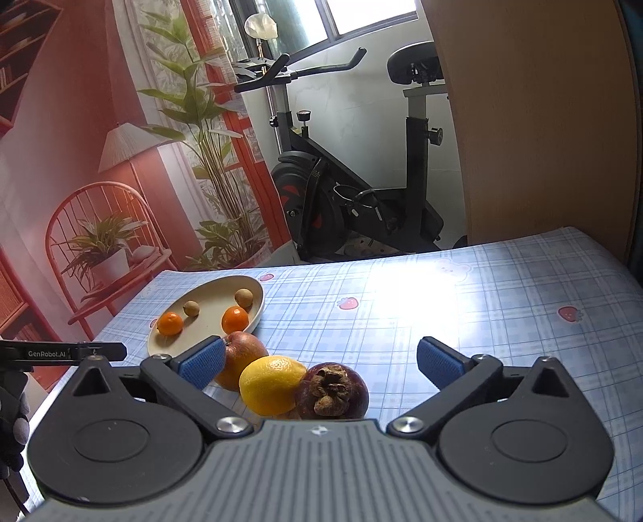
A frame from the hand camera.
whats closer to the camera the surface at x=354, y=239 or the surface at x=375, y=118

The surface at x=375, y=118

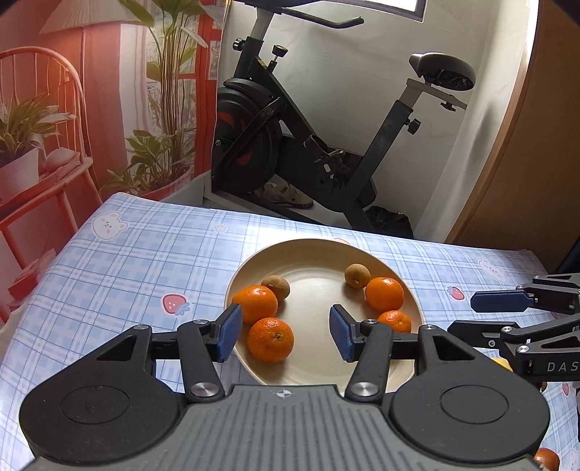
whats closer to the camera the surface at x=212, y=79 or the surface at x=419, y=203

The surface at x=212, y=79

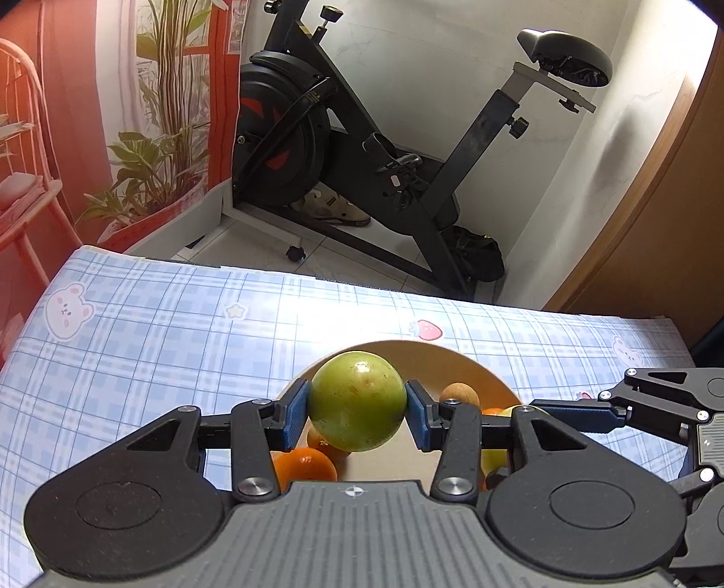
whats closer to the camera the surface at x=415, y=40 or the surface at x=183, y=384

The surface at x=183, y=384

